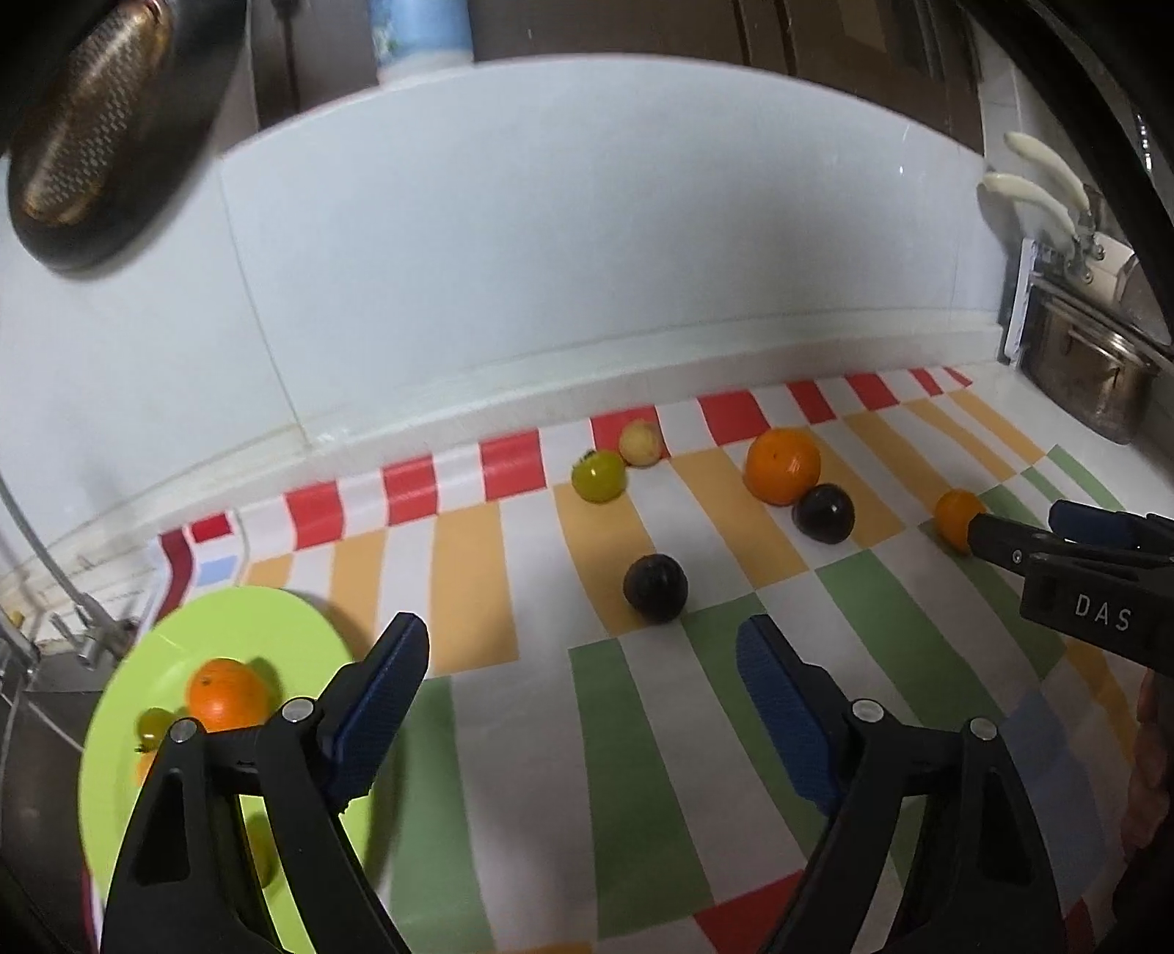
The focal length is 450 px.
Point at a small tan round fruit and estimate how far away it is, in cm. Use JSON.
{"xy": [642, 445], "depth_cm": 25.7}
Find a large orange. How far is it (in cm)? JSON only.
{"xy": [784, 455], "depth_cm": 21.2}
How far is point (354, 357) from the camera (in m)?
0.24
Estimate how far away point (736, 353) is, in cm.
28.7
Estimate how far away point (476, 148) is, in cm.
18.5
